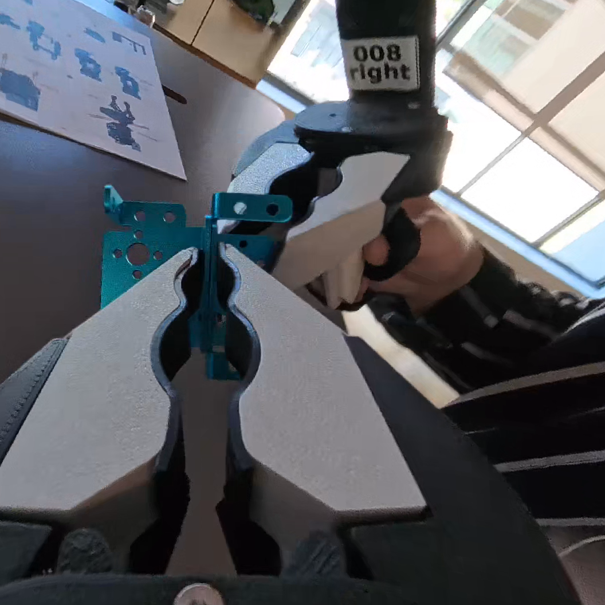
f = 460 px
The spot at (202, 387) to the spot at (532, 213), how far?
Options: 5369 millimetres | 8767 millimetres | 14316 millimetres | 3288 millimetres
Answer:
5369 millimetres
the spot at (202, 387) further than 400 millimetres from cam
Options: No | Yes
Answer:
No
Quick one: the spot at (193, 487) or the spot at (157, 311), which is farther out from the camera?
Options: the spot at (157, 311) | the spot at (193, 487)
Answer:
the spot at (193, 487)
60 millimetres — is the spot at (254, 360) closer than that to the camera?
Options: Yes | No
Answer:
No
Estimate the camera's range to the spot at (286, 443).
Options: 48 millimetres | 75 millimetres
Answer:
75 millimetres
